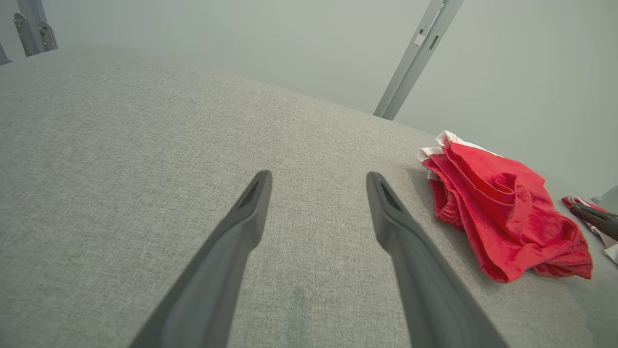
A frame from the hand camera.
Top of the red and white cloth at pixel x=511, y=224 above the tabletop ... 6cm
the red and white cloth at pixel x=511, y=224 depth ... 20cm
